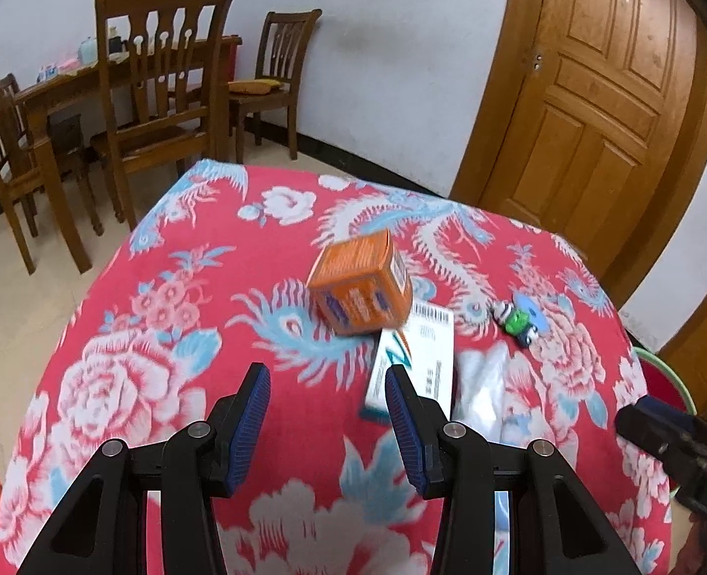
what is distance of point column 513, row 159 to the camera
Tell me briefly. The depth is 50.0 in.
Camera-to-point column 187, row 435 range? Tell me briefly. Approximately 2.6 in.
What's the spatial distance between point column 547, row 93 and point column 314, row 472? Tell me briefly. Around 62.9 in, point to point.
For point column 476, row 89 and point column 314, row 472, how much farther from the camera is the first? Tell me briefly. Point column 476, row 89 is farther by 34.1 in.
